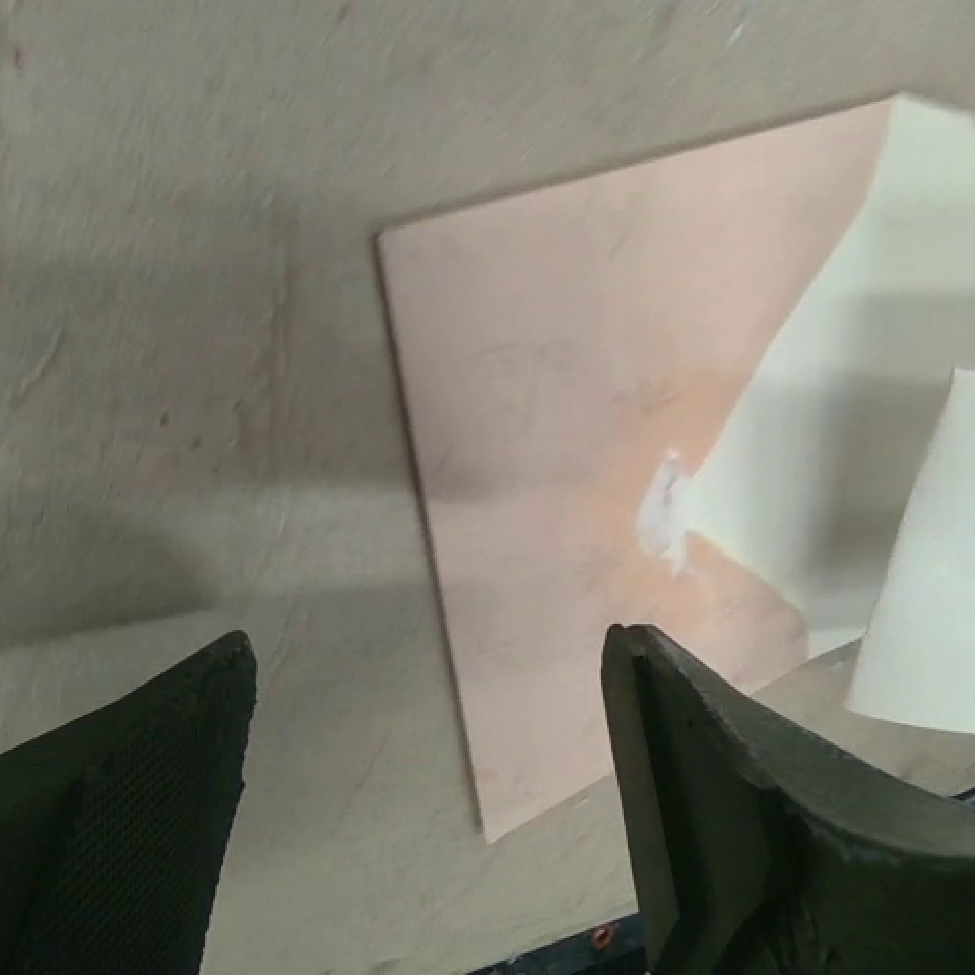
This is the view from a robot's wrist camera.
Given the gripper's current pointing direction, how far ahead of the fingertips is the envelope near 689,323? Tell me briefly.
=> The along-axis distance from the fingertips to the envelope near 689,323 works out to 6.4 centimeters.
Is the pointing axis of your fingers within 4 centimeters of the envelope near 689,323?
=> no
